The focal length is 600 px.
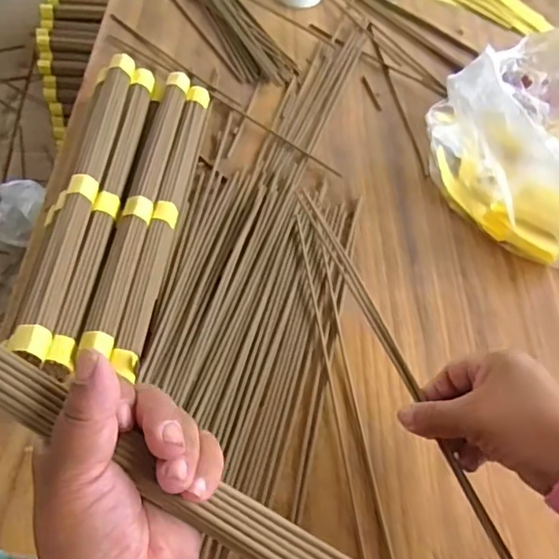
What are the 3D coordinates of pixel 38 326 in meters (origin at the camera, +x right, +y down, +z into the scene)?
(-0.157, 0.031, 0.387)

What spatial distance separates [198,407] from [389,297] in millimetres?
181

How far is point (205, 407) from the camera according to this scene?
1.350ft

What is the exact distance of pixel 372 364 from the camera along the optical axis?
44.8 centimetres

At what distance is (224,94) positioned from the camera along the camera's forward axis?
62.7 centimetres

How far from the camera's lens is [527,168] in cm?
50.3

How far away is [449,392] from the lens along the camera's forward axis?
14.86 inches

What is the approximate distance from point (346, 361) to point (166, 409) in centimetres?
22.1

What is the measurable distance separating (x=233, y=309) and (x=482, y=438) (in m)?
0.215

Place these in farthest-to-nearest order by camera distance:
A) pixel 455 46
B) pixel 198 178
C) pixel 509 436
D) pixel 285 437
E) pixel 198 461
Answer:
1. pixel 455 46
2. pixel 198 178
3. pixel 285 437
4. pixel 509 436
5. pixel 198 461

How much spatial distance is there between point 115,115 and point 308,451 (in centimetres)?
33.6

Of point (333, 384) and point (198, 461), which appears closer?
point (198, 461)

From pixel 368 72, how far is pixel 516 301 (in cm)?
31.1

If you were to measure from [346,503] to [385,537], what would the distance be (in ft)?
0.106

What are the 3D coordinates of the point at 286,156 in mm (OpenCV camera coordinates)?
(7, -112, 573)

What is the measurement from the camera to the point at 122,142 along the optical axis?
20.68 inches

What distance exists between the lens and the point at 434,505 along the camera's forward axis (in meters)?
0.384

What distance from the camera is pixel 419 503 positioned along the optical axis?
0.384 metres

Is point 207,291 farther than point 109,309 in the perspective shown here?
Yes

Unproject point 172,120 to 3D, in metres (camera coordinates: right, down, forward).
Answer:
(-0.099, -0.144, 0.569)

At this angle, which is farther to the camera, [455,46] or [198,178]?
[455,46]

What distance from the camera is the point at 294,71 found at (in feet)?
2.152

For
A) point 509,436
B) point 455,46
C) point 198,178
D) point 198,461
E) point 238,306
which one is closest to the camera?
point 198,461
